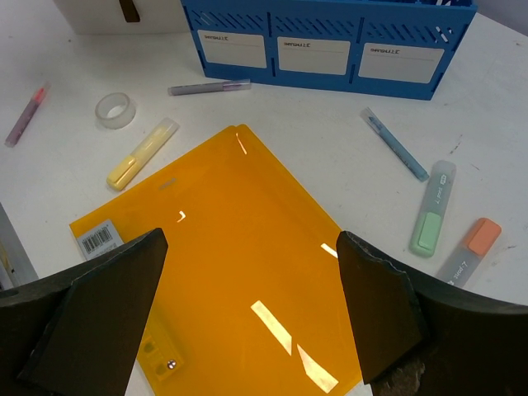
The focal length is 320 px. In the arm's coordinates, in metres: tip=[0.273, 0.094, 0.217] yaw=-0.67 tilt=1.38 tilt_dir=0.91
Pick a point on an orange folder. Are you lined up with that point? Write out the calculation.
Orange folder: at (248, 319)
Where the gripper would land if lowered vertically: (271, 311)
Error right in the image: about -0.023 m
Error up in the image: about -0.007 m
Image right, in the arm's axes = (cos(yaw), sin(yaw)) = (cos(-0.67), sin(-0.67)) = (0.784, -0.621)
Image up, in the arm's axes = (-sin(yaw), cos(yaw)) = (0.621, 0.784)
Move = error right * image right + error up * image up = -0.023 * (0.784, -0.621) + (-0.007) * (0.621, 0.784) = (-0.022, 0.009) m
Target = tip + move = (0.273, 0.094) + (-0.022, 0.009) = (0.251, 0.103) m
Distance to move = sqrt((-0.022)^2 + 0.009^2) = 0.024 m
Lined up (within 0.02 m)? 0.024 >= 0.02, so no
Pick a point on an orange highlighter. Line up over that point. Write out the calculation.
Orange highlighter: at (466, 257)
Where the gripper would land if lowered vertically: (271, 311)
Error right in the image: about 0.199 m
Error up in the image: about 0.048 m
Image right, in the arm's axes = (cos(yaw), sin(yaw)) = (cos(-0.67), sin(-0.67)) = (0.784, -0.621)
Image up, in the arm's axes = (-sin(yaw), cos(yaw)) = (0.621, 0.784)
Move = error right * image right + error up * image up = 0.199 * (0.784, -0.621) + 0.048 * (0.621, 0.784) = (0.186, -0.086) m
Target = tip + move = (0.273, 0.094) + (0.186, -0.086) = (0.459, 0.008) m
Distance to move = sqrt(0.186^2 + (-0.086)^2) = 0.205 m
Lined up before moving (within 0.02 m)? 0.205 >= 0.02, so no
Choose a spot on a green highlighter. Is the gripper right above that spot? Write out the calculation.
Green highlighter: at (427, 227)
Where the gripper would land if lowered vertically: (271, 311)
Error right in the image: about 0.164 m
Error up in the image: about 0.080 m
Image right, in the arm's axes = (cos(yaw), sin(yaw)) = (cos(-0.67), sin(-0.67)) = (0.784, -0.621)
Image up, in the arm's axes = (-sin(yaw), cos(yaw)) = (0.621, 0.784)
Move = error right * image right + error up * image up = 0.164 * (0.784, -0.621) + 0.080 * (0.621, 0.784) = (0.178, -0.039) m
Target = tip + move = (0.273, 0.094) + (0.178, -0.039) = (0.451, 0.055) m
Distance to move = sqrt(0.178^2 + (-0.039)^2) = 0.182 m
Lined up (within 0.02 m)? 0.182 >= 0.02, so no
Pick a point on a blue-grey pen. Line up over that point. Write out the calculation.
Blue-grey pen: at (369, 117)
Where the gripper would land if lowered vertically: (271, 311)
Error right in the image: about 0.129 m
Error up in the image: about 0.238 m
Image right, in the arm's axes = (cos(yaw), sin(yaw)) = (cos(-0.67), sin(-0.67)) = (0.784, -0.621)
Image up, in the arm's axes = (-sin(yaw), cos(yaw)) = (0.621, 0.784)
Move = error right * image right + error up * image up = 0.129 * (0.784, -0.621) + 0.238 * (0.621, 0.784) = (0.249, 0.106) m
Target = tip + move = (0.273, 0.094) + (0.249, 0.106) = (0.522, 0.200) m
Distance to move = sqrt(0.249^2 + 0.106^2) = 0.271 m
Lined up before moving (within 0.02 m)? 0.271 >= 0.02, so no
